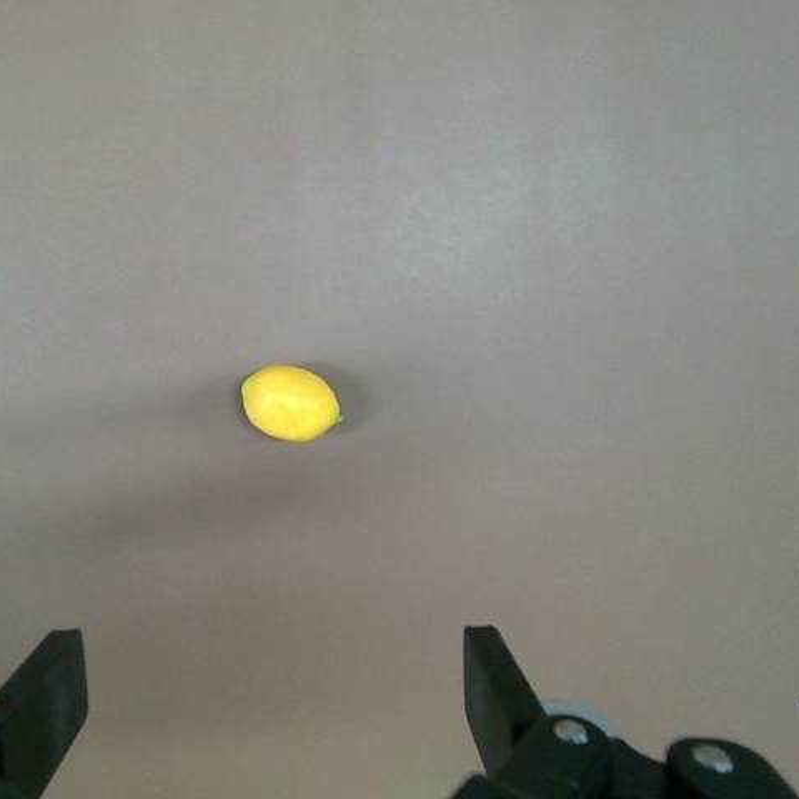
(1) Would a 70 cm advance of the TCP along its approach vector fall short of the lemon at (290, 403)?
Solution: no
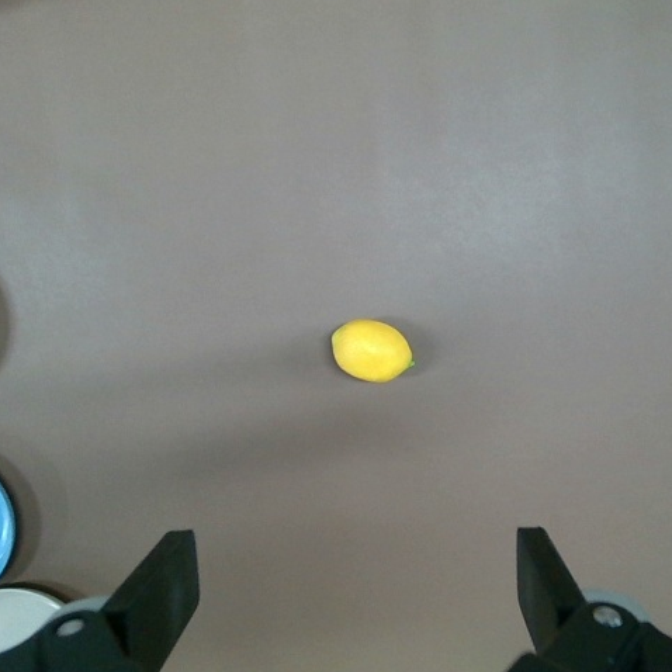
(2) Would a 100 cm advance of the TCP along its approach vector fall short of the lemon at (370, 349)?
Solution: no
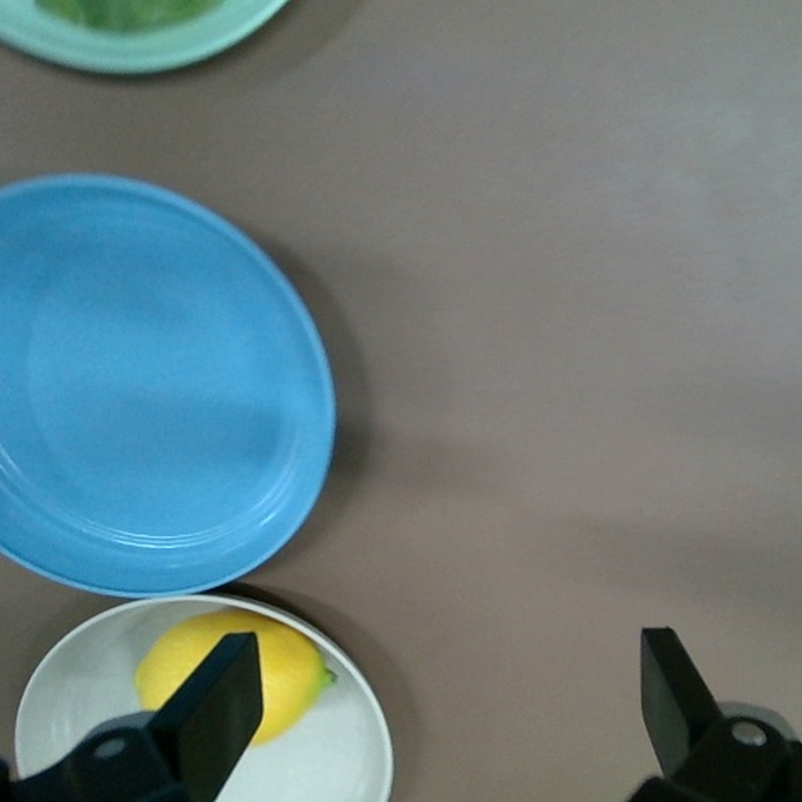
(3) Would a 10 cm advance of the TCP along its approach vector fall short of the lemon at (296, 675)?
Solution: yes
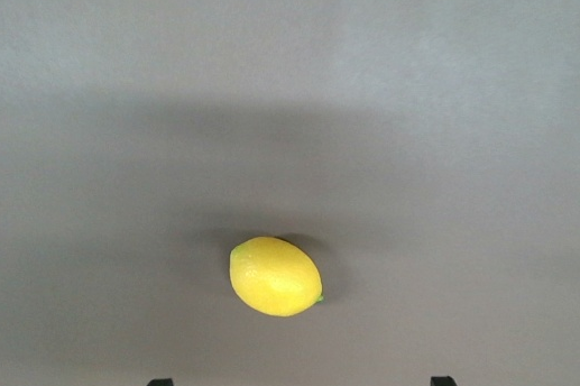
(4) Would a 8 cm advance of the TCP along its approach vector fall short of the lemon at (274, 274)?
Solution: yes
